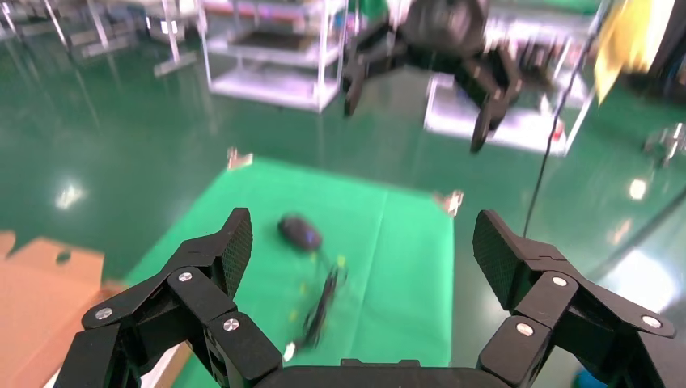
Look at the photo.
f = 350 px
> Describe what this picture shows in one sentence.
An open black gripper is held above a green cloth with a dark computer mouse and its bundled cable on it, with another black gripper, white shelving and a shiny green floor in the background.
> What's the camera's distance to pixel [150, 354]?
10.1 cm.
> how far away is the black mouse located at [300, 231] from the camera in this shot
64.8 cm.
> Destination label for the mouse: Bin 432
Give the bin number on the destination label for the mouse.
Bin 432
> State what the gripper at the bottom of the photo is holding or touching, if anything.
Nothing; its jaws are open
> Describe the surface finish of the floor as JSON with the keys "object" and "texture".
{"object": "floor", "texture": "smooth and glossy, with light reflections"}
